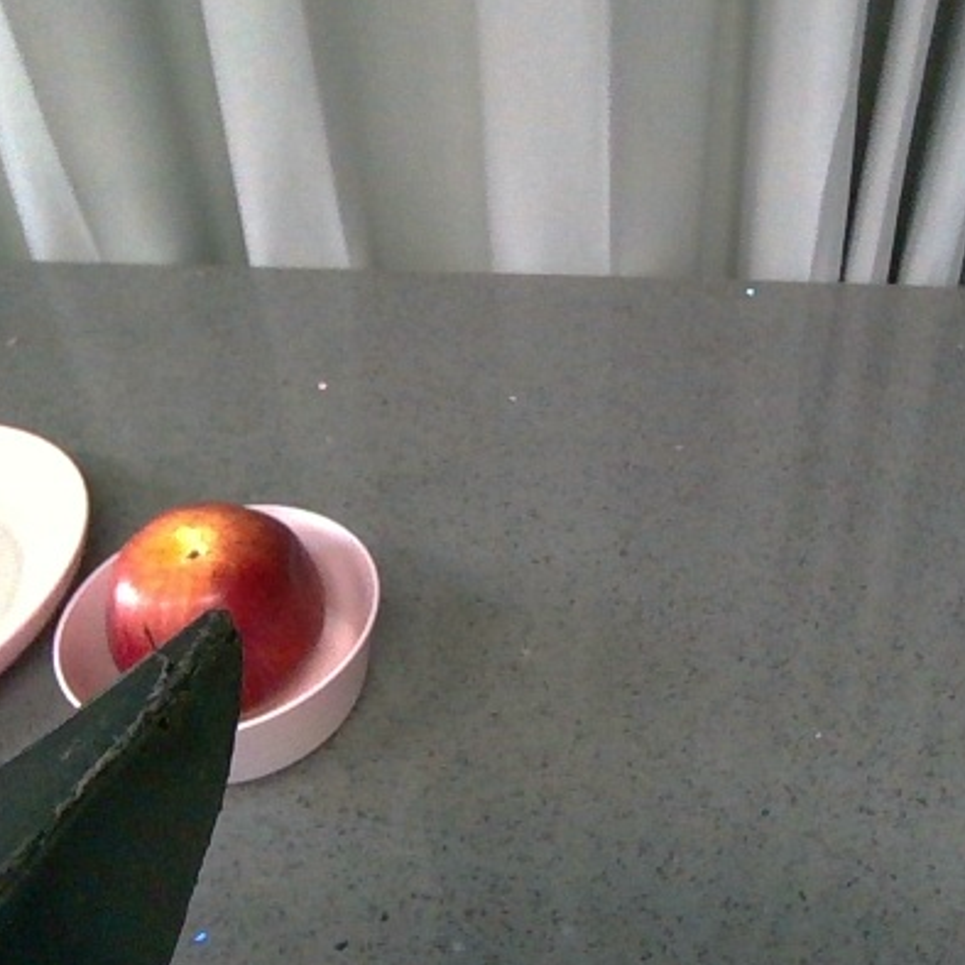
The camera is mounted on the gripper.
wrist-cam vertical offset from the tool axis to the bowl at (314, 701): down 19 cm
sideways move to the bowl at (314, 701): left 10 cm
the apple at (211, 554) left/right of gripper: left
forward distance from the jaw tips along the gripper's pointing direction to the apple at (211, 554): 20 cm
the bowl at (314, 701) distance to camera: 35 cm
